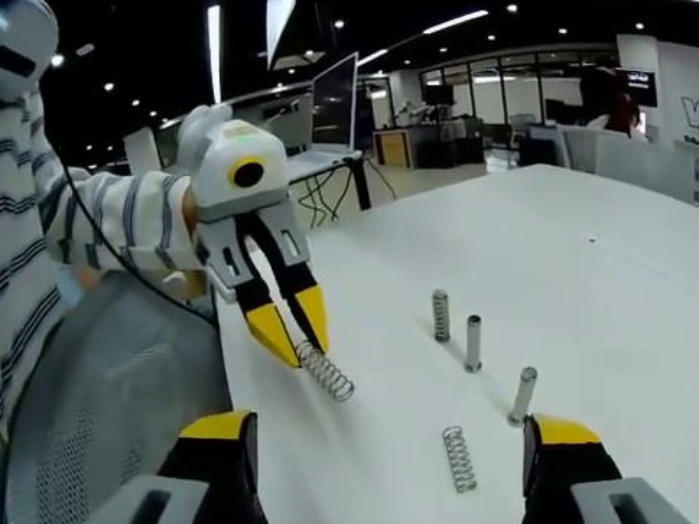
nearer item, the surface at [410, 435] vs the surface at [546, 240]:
the surface at [410, 435]
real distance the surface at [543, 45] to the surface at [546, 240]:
605.9 cm
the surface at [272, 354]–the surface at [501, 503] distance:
28.5 cm
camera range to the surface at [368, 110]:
588.9 cm
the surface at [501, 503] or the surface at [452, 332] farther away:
the surface at [452, 332]
